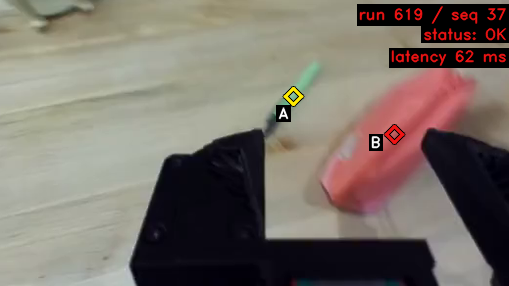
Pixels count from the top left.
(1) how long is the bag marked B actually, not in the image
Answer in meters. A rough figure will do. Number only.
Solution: 0.23
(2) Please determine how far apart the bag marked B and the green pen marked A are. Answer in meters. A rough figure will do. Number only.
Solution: 0.15
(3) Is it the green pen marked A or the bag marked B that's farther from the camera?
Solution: green pen
